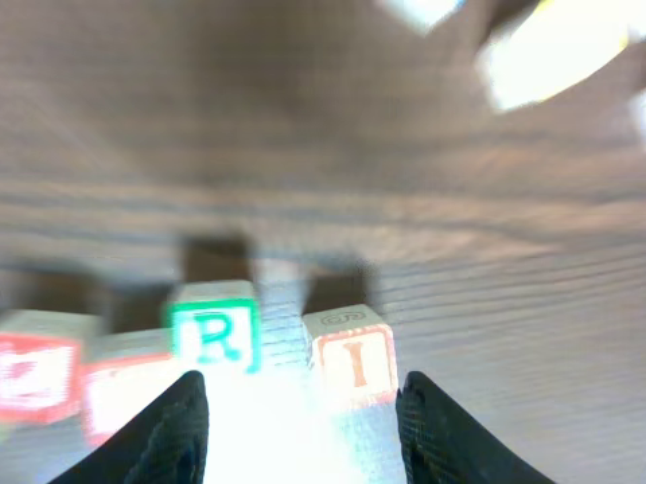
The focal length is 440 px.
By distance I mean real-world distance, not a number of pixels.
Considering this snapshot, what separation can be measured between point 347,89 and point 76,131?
102mm

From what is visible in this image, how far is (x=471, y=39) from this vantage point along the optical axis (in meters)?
0.177

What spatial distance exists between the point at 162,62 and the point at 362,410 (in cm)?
16.1

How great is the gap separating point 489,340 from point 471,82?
11.1 cm

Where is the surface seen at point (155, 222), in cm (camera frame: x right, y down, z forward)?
(-6.3, -0.7, 16.1)

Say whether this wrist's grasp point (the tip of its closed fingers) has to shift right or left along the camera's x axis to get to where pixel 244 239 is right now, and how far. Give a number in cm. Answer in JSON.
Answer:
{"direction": "left", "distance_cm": 2.5}

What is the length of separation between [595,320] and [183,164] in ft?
0.642

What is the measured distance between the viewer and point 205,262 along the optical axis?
6.59 inches

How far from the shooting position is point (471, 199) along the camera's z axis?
0.187 meters

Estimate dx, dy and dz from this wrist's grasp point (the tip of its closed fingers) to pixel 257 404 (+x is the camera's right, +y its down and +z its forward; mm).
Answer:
(-21, 34, 85)

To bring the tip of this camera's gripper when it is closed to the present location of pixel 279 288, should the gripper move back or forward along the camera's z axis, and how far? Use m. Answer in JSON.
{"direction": "forward", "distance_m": 0.080}

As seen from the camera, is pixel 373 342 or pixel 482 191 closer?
pixel 373 342

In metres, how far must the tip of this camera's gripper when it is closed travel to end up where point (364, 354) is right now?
0.062

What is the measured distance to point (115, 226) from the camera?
159mm

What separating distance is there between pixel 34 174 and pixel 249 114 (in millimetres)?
81

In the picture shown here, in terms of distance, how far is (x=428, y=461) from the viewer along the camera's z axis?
0.077 metres

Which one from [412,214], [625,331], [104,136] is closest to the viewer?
[104,136]

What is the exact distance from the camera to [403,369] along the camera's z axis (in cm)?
19.1

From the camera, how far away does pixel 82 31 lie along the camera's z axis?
0.148m

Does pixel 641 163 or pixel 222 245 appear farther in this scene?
pixel 641 163

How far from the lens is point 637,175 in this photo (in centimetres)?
20.2

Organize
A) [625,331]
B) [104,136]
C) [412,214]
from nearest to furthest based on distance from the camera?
[104,136] < [412,214] < [625,331]

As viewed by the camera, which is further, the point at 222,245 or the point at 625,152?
the point at 625,152

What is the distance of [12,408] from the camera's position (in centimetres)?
13.2

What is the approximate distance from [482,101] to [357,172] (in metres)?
0.060

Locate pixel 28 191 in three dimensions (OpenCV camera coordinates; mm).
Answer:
(-106, -18, 151)

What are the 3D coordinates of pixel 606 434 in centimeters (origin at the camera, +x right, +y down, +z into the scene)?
(13.8, 9.4, 21.9)
